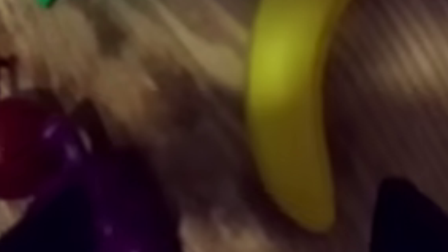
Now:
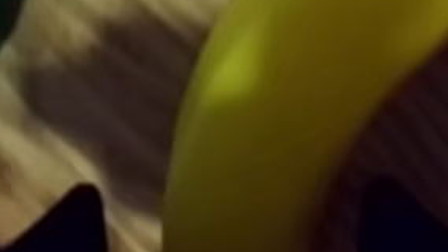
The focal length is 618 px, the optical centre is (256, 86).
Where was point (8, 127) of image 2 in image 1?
[133, 8]
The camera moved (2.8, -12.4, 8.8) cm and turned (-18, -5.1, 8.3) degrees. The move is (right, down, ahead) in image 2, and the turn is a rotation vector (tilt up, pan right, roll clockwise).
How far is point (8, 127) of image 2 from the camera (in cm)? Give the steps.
Match in image 1: (133, 8)
Lens distortion: too large to triangulate
Depth ≈ 16.7 cm
